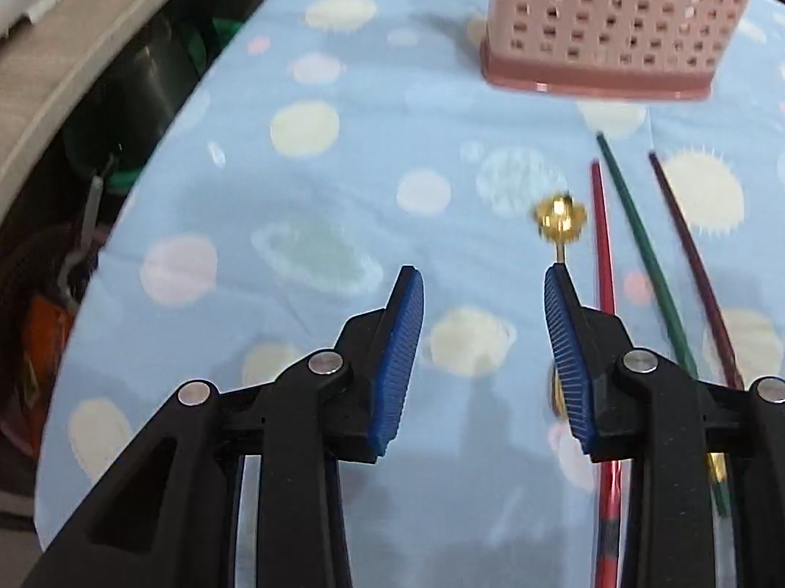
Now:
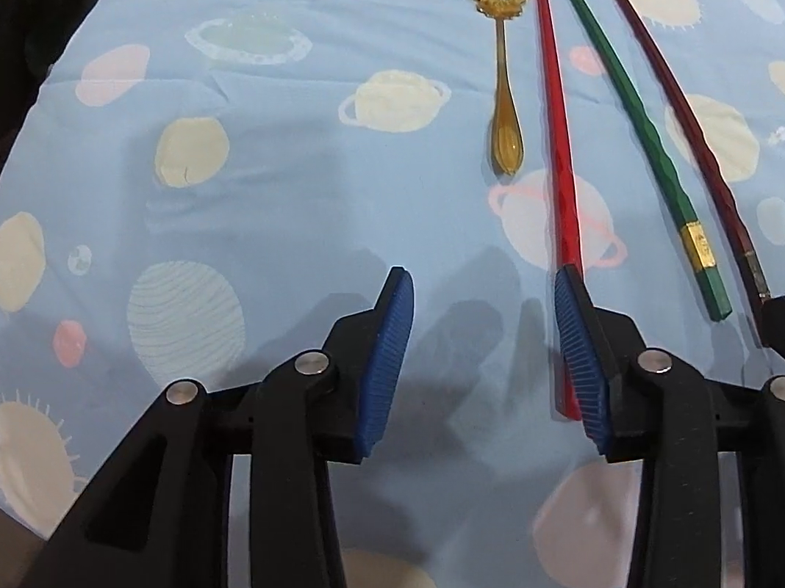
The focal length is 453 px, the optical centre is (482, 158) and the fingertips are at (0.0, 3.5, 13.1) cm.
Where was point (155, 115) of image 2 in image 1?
[233, 331]
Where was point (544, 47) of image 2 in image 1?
[600, 274]
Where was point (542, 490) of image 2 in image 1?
out of view
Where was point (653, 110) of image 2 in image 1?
[693, 335]
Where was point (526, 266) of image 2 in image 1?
[574, 488]
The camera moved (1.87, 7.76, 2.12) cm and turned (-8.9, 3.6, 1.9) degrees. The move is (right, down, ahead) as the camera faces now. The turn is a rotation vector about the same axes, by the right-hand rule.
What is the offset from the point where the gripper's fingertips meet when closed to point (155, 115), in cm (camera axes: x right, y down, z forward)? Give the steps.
Same point in image 1: (233, 331)
Lens distortion: too large to triangulate
Depth ≈ 16.3 cm
Right of the camera ≈ -14.6 cm
Down from the camera ≈ -1.9 cm
Offset = (right, down, depth) − fingertips = (-14.6, -1.9, 16.3) − (0.0, 3.5, 13.1) = (-14.6, -5.4, 3.2) cm
Would closing now pinch that exact spot? no
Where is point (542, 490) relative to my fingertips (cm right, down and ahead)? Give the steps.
Same point in image 1: out of view, so can't triangulate
Depth ≈ 11.1 cm
Right of the camera ≈ 1.9 cm
Down from the camera ≈ 10.3 cm
Offset = (right, down, depth) − fingertips = (1.9, 10.3, 11.1) − (0.0, 3.5, 13.1) = (1.9, 6.8, -2.0) cm
Would closing now pinch that exact spot? no
